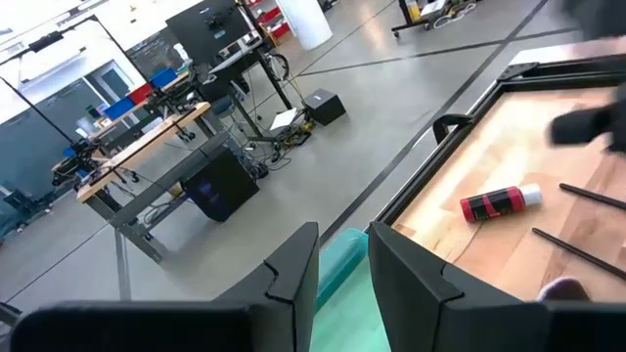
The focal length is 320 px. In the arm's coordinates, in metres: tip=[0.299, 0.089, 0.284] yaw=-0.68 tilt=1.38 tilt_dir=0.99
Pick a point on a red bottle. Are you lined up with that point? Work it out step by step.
Red bottle: at (507, 200)
Where the gripper would land if lowered straight down: below the picture
Error right in the picture ≈ 0.137 m
Error up in the picture ≈ 0.260 m
Picture right, in the arm's axes = (cos(yaw), sin(yaw)) = (cos(-0.68), sin(-0.68)) = (0.778, -0.629)
Picture up, in the arm's axes = (-sin(yaw), cos(yaw)) = (0.629, 0.778)
Move = error right × picture right + error up × picture up = 0.137 × (0.778, -0.629) + 0.260 × (0.629, 0.778) = (0.270, 0.116) m
Goal = tip + move = (0.299, 0.089) + (0.270, 0.116) = (0.569, 0.205) m
Distance to move = √(0.270² + 0.116²) = 0.294 m
Lined up (within 0.02 m)? 0.294 ≥ 0.02, so no
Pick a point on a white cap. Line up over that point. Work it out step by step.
White cap: at (531, 191)
Where the gripper would land if lowered straight down: below the picture
Error right in the picture ≈ 0.169 m
Error up in the picture ≈ 0.262 m
Picture right, in the arm's axes = (cos(yaw), sin(yaw)) = (cos(-0.68), sin(-0.68)) = (0.778, -0.629)
Picture up, in the arm's axes = (-sin(yaw), cos(yaw)) = (0.629, 0.778)
Move = error right × picture right + error up × picture up = 0.169 × (0.778, -0.629) + 0.262 × (0.629, 0.778) = (0.296, 0.098) m
Goal = tip + move = (0.299, 0.089) + (0.296, 0.098) = (0.595, 0.187) m
Distance to move = √(0.296² + 0.098²) = 0.312 m
Already lined up (within 0.02 m)? 0.312 ≥ 0.02, so no
